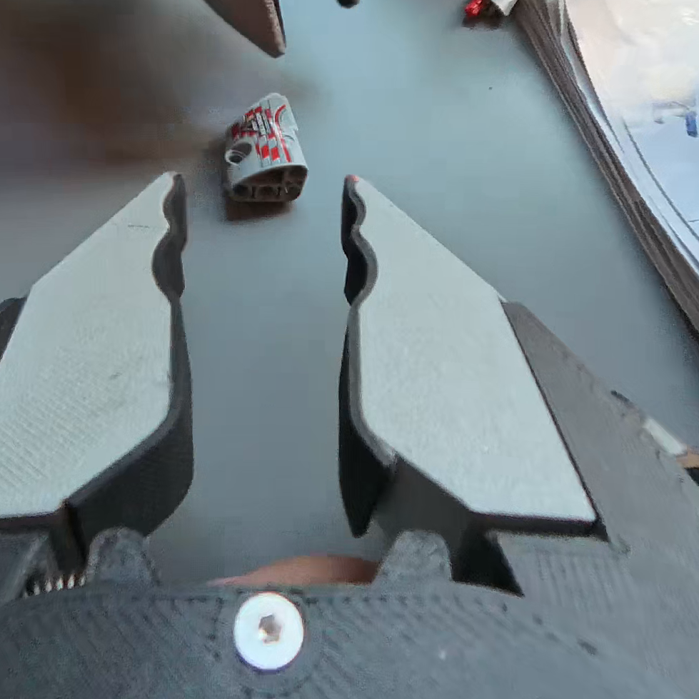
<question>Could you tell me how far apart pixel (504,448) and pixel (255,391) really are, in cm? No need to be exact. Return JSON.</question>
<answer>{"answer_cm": 10}</answer>
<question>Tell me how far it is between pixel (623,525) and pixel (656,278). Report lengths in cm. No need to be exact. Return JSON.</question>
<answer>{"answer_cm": 15}</answer>
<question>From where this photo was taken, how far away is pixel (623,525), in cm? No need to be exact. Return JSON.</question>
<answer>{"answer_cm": 7}</answer>
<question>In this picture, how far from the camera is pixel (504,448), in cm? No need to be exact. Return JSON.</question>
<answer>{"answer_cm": 8}</answer>
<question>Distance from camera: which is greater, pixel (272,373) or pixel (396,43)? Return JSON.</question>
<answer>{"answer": "pixel (396,43)"}</answer>
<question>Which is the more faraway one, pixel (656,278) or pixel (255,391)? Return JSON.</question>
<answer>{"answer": "pixel (656,278)"}</answer>
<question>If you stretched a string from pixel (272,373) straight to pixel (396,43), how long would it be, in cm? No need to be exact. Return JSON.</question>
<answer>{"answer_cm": 13}</answer>
